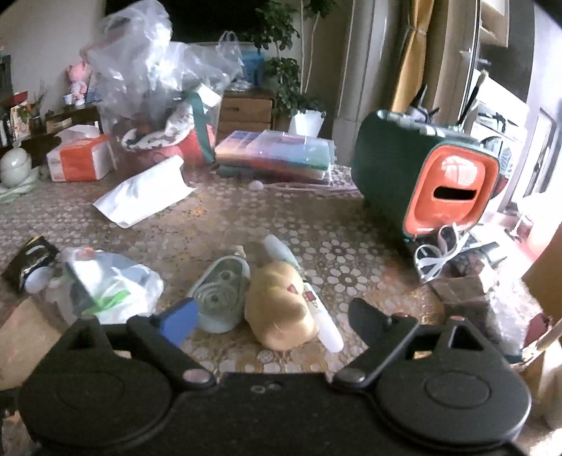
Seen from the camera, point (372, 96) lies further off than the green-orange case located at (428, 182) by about forty inches.
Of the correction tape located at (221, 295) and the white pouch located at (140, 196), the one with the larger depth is the white pouch.
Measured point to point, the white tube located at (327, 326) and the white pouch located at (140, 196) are eleven inches apart.
